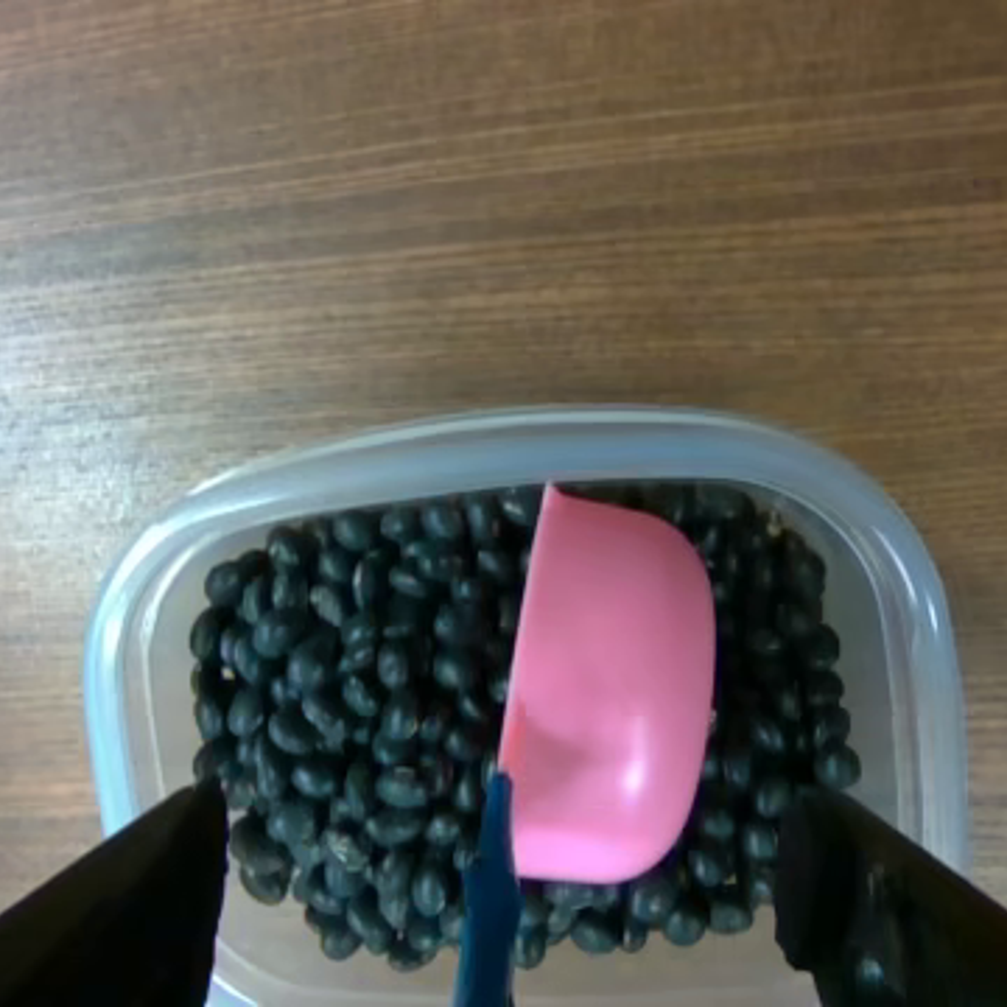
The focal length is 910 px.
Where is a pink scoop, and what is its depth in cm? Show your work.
Pixel: (611, 695)
Endpoints: (582, 879), (637, 511)
Span in the image = sqrt((637 - 582)^2 + (879 - 511)^2) = 372 px
Physical span ≈ 6.5 cm
Distance = focal length * physical span / span in the image = 910 * 6.5 / 372 = 15.9 cm
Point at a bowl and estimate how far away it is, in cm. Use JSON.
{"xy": [474, 451], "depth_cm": 16.2}
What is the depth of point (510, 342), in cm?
22.9
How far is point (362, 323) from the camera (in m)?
0.235
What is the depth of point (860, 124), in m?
0.211
